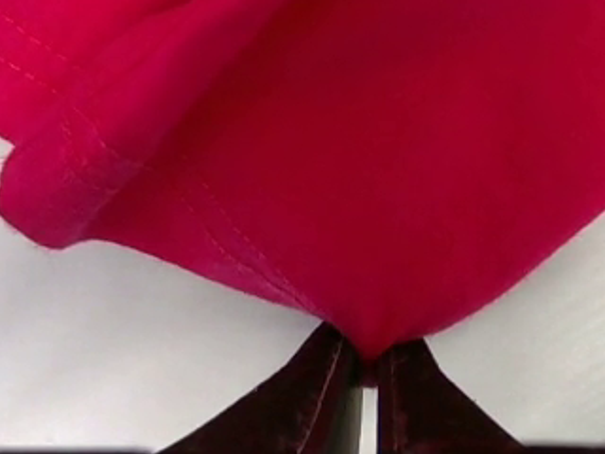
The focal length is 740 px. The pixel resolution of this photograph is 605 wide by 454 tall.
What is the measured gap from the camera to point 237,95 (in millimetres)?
124

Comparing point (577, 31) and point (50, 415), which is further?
point (50, 415)

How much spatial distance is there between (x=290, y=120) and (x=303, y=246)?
0.90 inches

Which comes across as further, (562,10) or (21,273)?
(21,273)

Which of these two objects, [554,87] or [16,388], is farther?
[16,388]

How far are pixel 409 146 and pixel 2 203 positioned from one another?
0.239 ft

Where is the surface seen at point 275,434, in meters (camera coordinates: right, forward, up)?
(-0.003, 0.085, -0.024)

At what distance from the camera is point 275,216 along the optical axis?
0.432 ft

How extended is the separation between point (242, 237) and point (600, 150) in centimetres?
6.3

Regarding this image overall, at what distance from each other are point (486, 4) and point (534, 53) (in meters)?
0.011

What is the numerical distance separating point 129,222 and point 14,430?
7.3cm

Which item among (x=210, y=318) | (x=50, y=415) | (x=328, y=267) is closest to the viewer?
(x=328, y=267)

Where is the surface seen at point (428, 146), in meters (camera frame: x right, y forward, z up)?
(0.021, 0.123, 0.013)

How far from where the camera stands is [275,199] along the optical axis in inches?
5.15

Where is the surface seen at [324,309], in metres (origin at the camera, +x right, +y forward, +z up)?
(0.004, 0.135, -0.015)

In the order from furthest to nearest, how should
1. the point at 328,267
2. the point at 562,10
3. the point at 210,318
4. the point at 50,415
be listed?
the point at 50,415
the point at 210,318
the point at 328,267
the point at 562,10

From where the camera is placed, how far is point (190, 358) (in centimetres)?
16.1

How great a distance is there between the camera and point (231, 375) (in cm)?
16.2

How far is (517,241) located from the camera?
0.127m

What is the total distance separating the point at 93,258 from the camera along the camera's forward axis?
149mm

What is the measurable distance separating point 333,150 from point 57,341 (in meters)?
0.076

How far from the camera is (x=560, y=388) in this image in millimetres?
154

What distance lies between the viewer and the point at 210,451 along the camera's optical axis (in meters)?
0.079
